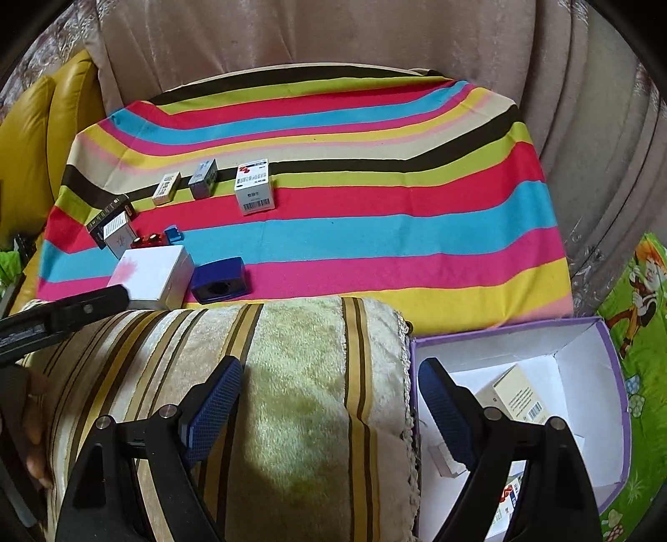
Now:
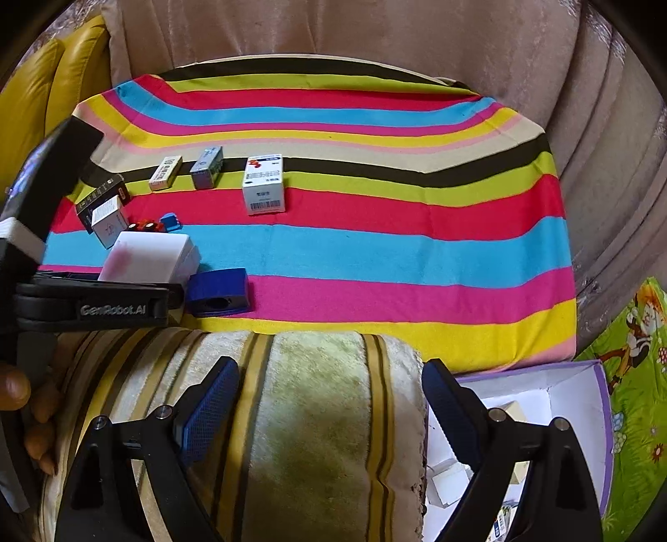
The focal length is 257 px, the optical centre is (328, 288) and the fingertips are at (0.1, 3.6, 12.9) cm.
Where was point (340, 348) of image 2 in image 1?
[320, 306]
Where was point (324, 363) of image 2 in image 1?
[304, 317]
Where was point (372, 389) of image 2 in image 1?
[349, 337]
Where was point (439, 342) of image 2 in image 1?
[424, 305]
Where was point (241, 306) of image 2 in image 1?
[240, 290]
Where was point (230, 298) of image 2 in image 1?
[229, 282]
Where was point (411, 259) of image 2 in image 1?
[393, 236]
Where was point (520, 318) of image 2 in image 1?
[507, 279]
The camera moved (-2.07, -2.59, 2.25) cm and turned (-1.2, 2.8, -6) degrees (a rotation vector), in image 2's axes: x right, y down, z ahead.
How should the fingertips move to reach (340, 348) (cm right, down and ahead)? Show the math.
In image 1: (320, 306)
Lens distortion: small
Without the rotation = (320, 306) rotated by (1.2, -2.8, 6) degrees = (306, 299)
Shift in y = 299 - 348 = -49 px
Pixels from centre = 299 - 288 = 11 px
Depth = (focal length * move down - pixels from centre * move ahead) / shift = (257 * (-2.59) - 11 * 2.25) / (-49) = (-665.63 - 24.75) / (-49) = -690.38 / (-49) = 14.1 cm
Right of the camera = (x - centre x) * depth / focal length = (340 - 328) * 14.1 / 257 = 0.7 cm
Down from the camera = (y - centre y) * depth / focal length = (348 - 288) * 14.1 / 257 = 3.3 cm
Offset = (right, down, depth) - fingertips = (0.7, 3.3, 14.1) - (0.1, 3.6, 12.9) = (0.6, -0.3, 1.2) cm
Between the fingers? maybe
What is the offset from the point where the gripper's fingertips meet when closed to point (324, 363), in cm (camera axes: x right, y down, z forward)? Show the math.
In image 1: (304, 317)
Lens distortion: small
Without the rotation = (304, 317) rotated by (1.2, -2.8, 6) degrees = (289, 308)
Shift in y = 308 - 363 = -55 px
Pixels from centre = 308 - 288 = 20 px
Depth = (focal length * move down - pixels from centre * move ahead) / shift = (257 * (-2.59) - 20 * 2.25) / (-55) = (-665.63 - 45) / (-55) = -710.63 / (-55) = 12.9 cm
Right of the camera = (x - centre x) * depth / focal length = (324 - 328) * 12.9 / 257 = -0.2 cm
Down from the camera = (y - centre y) * depth / focal length = (363 - 288) * 12.9 / 257 = 3.8 cm
Offset = (right, down, depth) - fingertips = (-0.2, 3.8, 12.9) - (0.1, 3.6, 12.9) = (-0.3, 0.2, 0.0) cm
Between the fingers? yes
